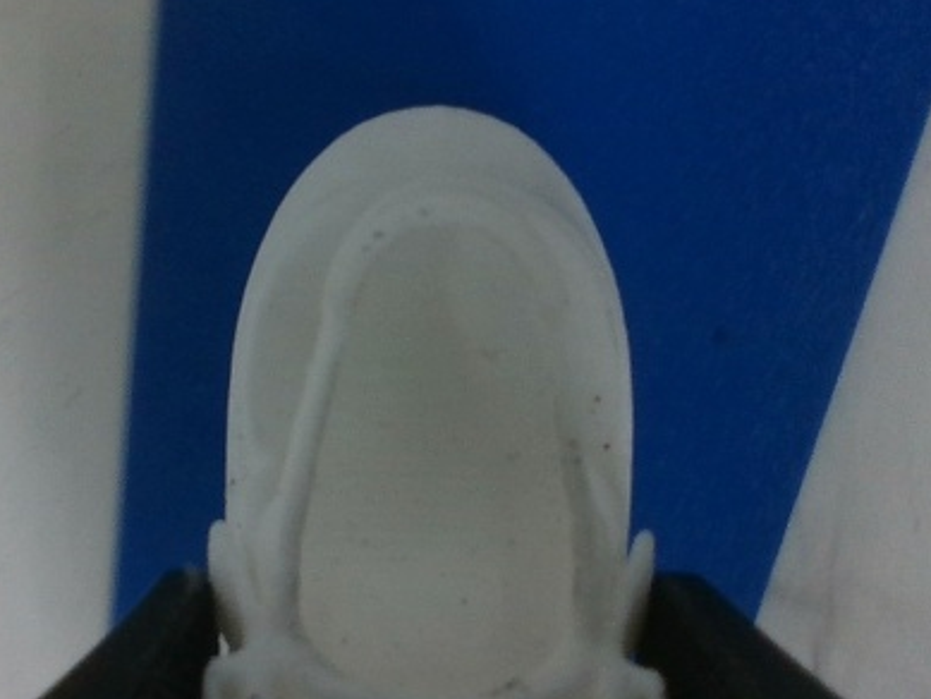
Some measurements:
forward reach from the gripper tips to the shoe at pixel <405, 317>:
17 millimetres.
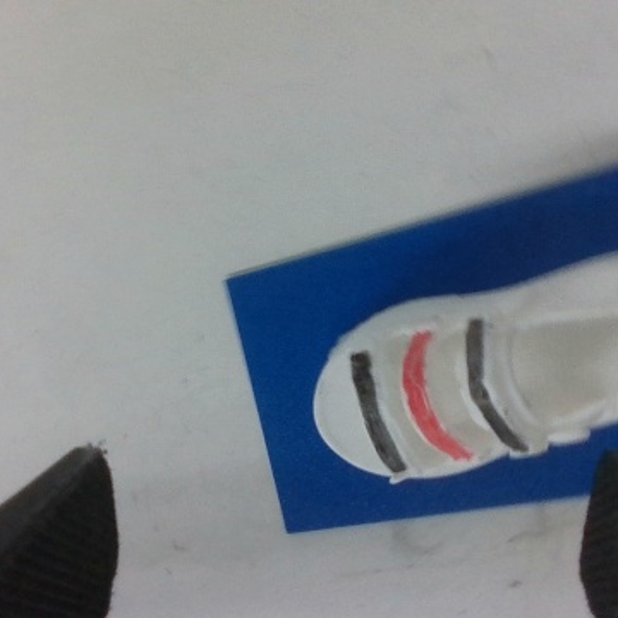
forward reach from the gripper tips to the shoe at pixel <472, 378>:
101 millimetres.
